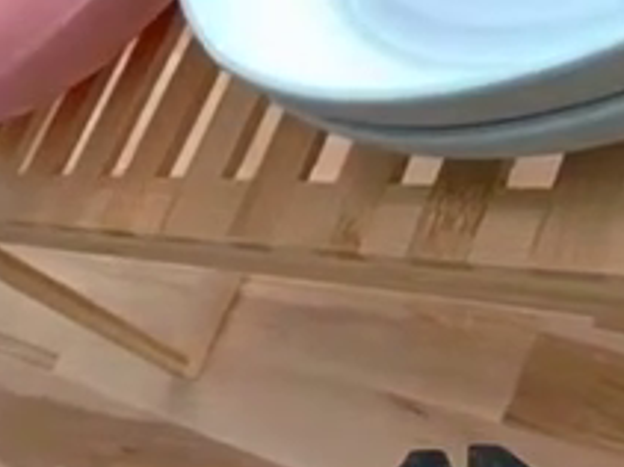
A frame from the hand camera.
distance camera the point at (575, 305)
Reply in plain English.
It's 17.5 centimetres away.
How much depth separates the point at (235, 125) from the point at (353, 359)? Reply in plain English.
Something like 17.1 centimetres.
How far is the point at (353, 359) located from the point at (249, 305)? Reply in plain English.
About 8.0 centimetres apart.
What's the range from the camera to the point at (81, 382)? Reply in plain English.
Depth: 53.3 centimetres.
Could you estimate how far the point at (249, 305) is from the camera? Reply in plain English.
47.9 centimetres or so.
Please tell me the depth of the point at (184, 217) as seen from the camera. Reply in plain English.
Its depth is about 24.3 centimetres.
